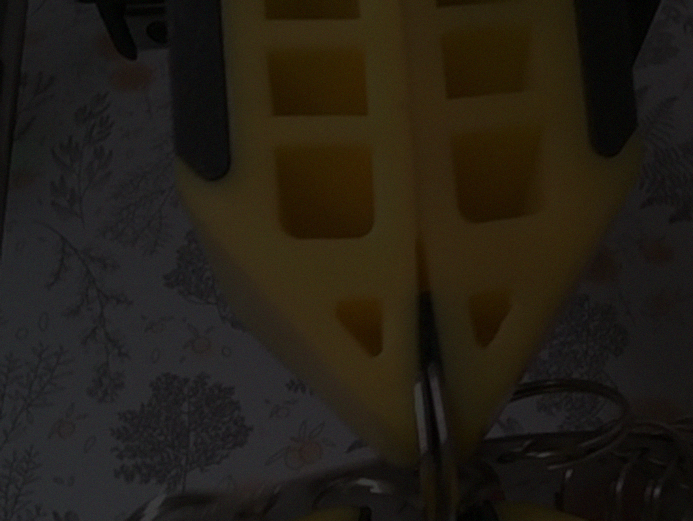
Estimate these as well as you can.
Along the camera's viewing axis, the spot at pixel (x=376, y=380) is 7.6 centimetres out.
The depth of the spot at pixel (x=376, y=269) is 7.7 centimetres.
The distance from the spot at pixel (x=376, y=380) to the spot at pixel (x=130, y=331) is 33.1 centimetres.
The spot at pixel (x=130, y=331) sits 38.6 centimetres from the camera.
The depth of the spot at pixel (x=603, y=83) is 8.0 centimetres.
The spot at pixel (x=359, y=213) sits 8.7 centimetres from the camera.
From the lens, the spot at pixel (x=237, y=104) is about 8.0 centimetres away.
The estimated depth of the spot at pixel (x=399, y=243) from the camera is 7.8 centimetres.
